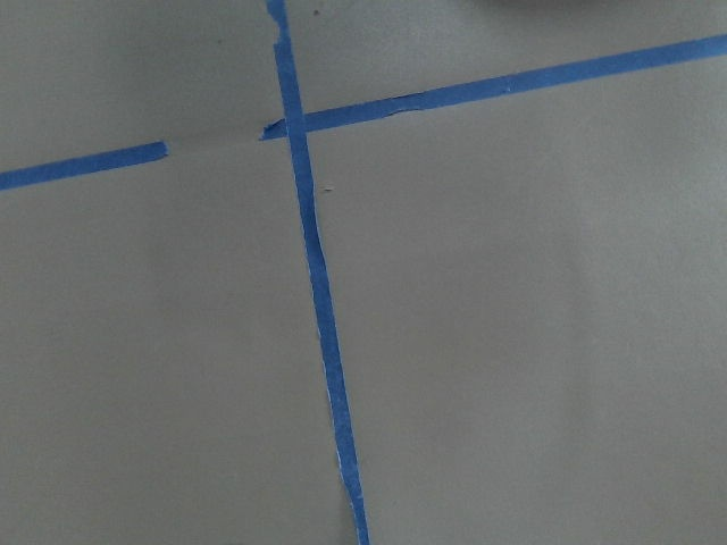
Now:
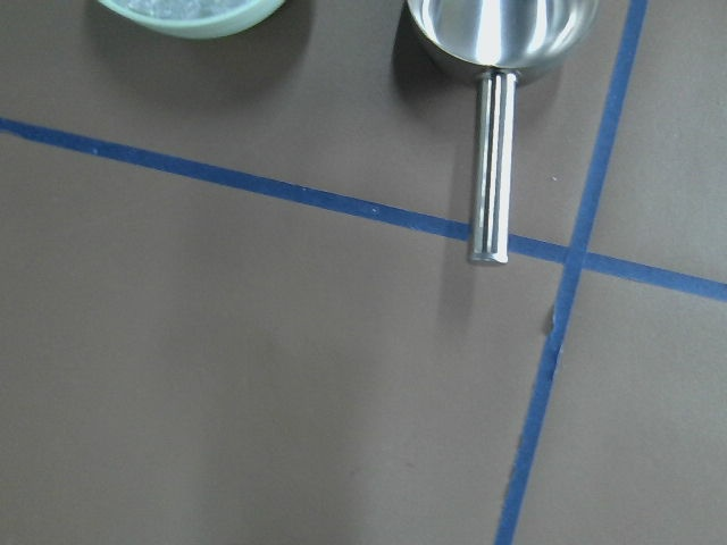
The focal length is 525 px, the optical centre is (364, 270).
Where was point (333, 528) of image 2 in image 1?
out of view
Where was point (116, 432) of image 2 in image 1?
[655, 376]
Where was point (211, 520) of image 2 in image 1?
out of view
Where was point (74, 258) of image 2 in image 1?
[530, 212]
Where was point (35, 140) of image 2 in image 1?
[434, 107]
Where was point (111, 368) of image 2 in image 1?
[622, 310]
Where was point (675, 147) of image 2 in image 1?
out of view
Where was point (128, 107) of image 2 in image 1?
[522, 29]
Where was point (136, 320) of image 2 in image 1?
[628, 248]
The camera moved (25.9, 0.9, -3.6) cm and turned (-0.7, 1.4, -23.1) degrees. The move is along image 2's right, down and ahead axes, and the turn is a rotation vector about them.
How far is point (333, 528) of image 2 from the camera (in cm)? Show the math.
Match in image 1: out of view, so can't triangulate
Estimated depth ≈ 30.5 cm
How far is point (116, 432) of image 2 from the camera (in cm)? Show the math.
Match in image 1: (655, 376)
Lens distortion: small
Without the rotation = (655, 376) rotated by (0.7, -1.4, 23.1) degrees = (575, 470)
Disparity in x = 575 - 116 = 459 px
Pixels from centre = 575 - 364 = 211 px
Depth = (focal length * move right - pixels from centre * move ahead) / disparity = (525 * 25.9 - 211 * (-3.6)) / 459 = (13597.5 - (-759.6)) / 459 = 14357.1 / 459 = 31.3 cm
